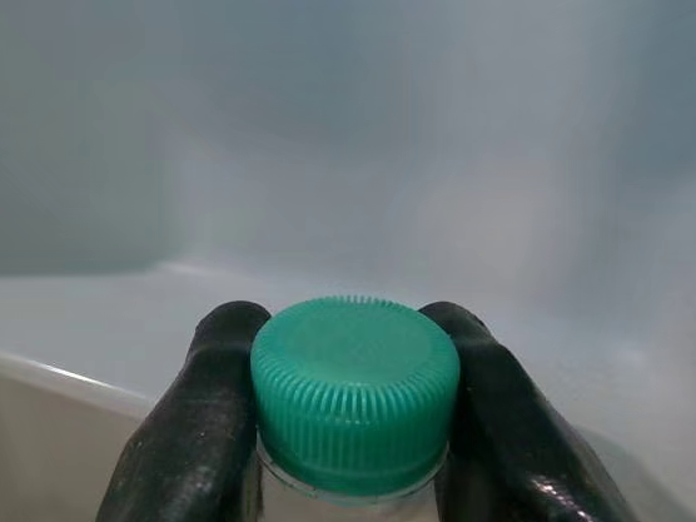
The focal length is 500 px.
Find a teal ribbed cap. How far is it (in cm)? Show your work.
Location: (357, 374)
Opposite edges: (257, 396), (455, 396)
Size in pixels = 455 - 257 = 198 px
Real size ≈ 2.6 cm
Depth = focal length · real size / size in pixels = 500 · 2.6 / 198 = 6.6 cm
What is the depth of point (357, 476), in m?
0.065
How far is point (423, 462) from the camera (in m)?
0.067
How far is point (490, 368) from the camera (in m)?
0.070
